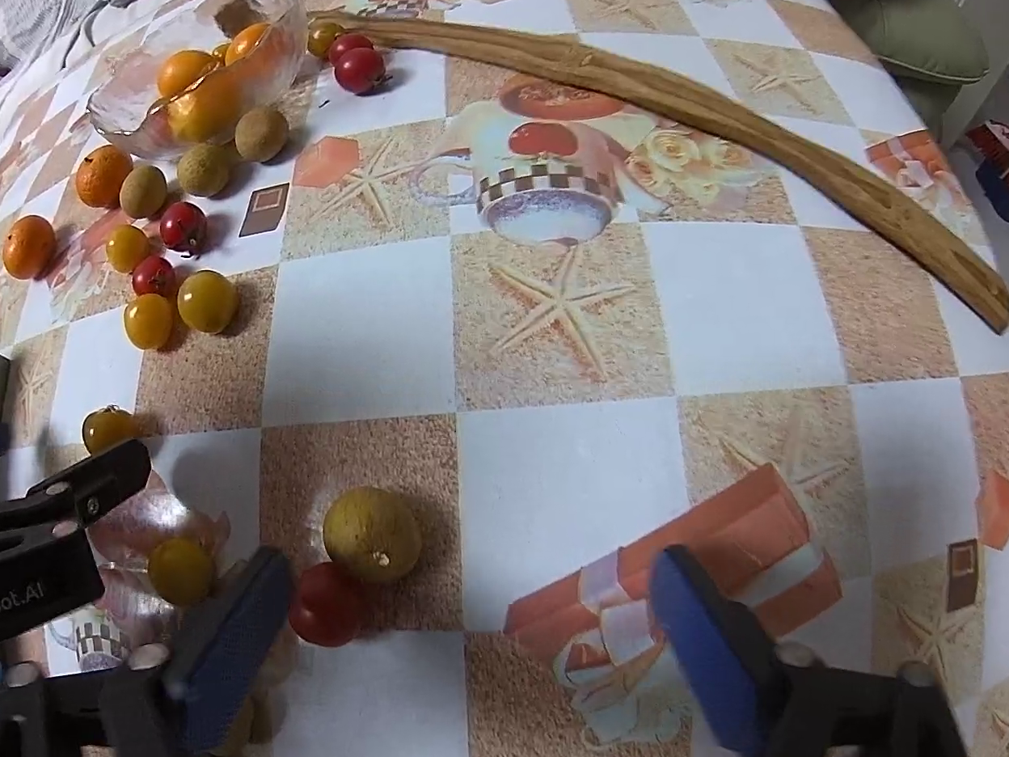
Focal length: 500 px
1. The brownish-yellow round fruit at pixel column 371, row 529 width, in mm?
26 mm
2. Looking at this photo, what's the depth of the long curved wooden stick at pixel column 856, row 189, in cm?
13.7 cm
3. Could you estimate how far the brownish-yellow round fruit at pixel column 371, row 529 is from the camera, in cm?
12.0 cm
